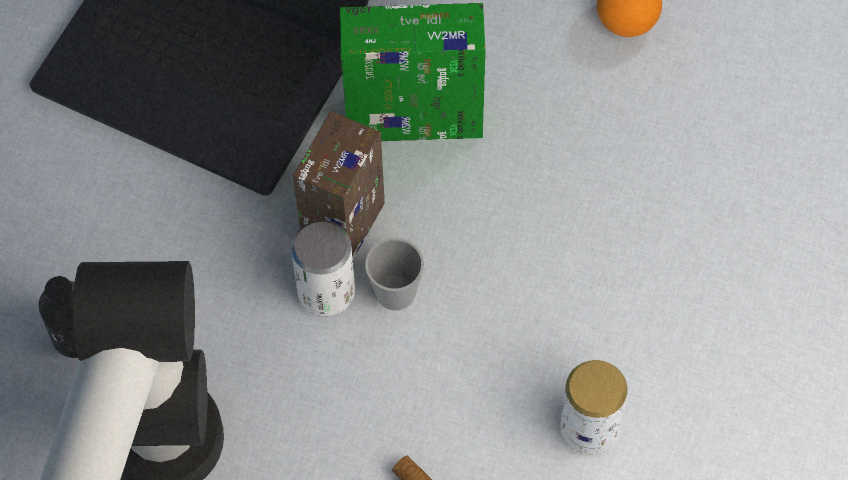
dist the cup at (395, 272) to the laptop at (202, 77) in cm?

35

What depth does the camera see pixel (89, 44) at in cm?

264

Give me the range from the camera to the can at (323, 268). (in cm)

239

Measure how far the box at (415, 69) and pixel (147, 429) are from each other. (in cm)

51

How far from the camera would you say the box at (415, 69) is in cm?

245

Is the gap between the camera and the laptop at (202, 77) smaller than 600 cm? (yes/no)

Yes

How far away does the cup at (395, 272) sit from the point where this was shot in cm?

251

